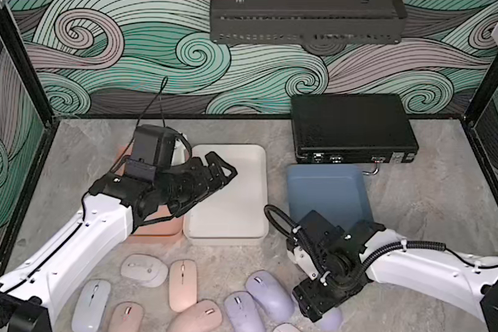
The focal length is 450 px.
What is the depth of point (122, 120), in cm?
124.1
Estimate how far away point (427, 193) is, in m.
1.08
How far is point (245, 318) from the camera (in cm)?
84.7
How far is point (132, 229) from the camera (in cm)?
60.6
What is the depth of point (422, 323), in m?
0.87
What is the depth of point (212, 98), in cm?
123.8
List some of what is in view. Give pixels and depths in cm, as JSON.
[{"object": "purple mouse", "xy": [249, 330], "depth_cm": 84.5}, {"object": "peach flat mouse", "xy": [183, 273], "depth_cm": 91.9}, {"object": "white mouse", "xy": [150, 270], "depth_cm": 91.5}, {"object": "pale blue white flat mouse", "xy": [86, 318], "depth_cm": 87.0}]
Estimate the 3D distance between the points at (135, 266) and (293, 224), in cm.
38.4
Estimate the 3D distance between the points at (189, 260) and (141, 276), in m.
0.11
